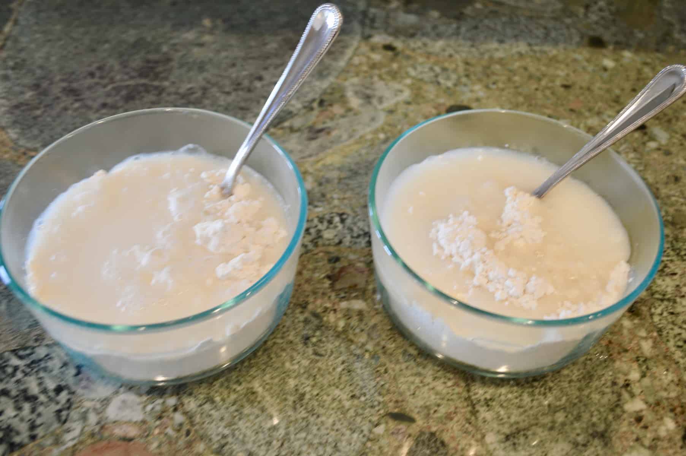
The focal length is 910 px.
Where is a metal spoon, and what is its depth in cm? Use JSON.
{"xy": [290, 80], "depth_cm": 47.6}
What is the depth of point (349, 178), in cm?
55.4
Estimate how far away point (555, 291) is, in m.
0.455
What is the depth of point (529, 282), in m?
0.452
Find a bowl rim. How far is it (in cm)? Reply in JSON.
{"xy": [490, 314], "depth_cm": 40.9}
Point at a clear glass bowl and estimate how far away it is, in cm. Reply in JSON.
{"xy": [474, 323], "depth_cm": 42.1}
